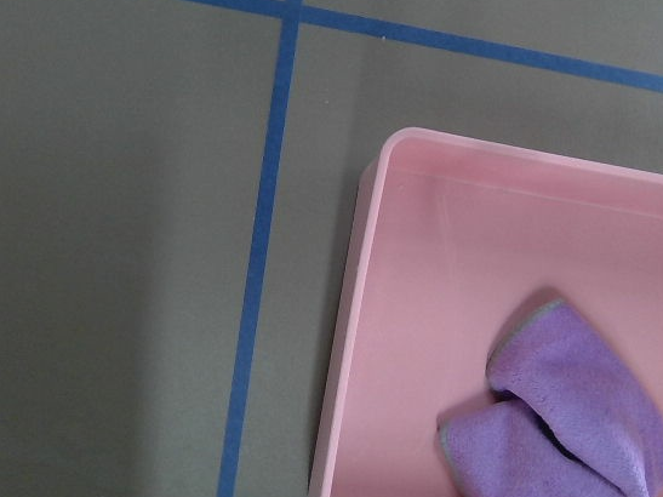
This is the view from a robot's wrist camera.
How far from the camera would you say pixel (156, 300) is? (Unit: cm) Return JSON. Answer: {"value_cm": 34}
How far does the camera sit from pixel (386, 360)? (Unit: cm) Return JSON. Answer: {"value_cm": 35}
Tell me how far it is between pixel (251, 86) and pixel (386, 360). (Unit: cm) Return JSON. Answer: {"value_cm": 19}
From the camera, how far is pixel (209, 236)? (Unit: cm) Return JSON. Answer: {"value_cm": 34}
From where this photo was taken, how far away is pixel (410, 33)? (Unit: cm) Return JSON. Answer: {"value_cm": 34}
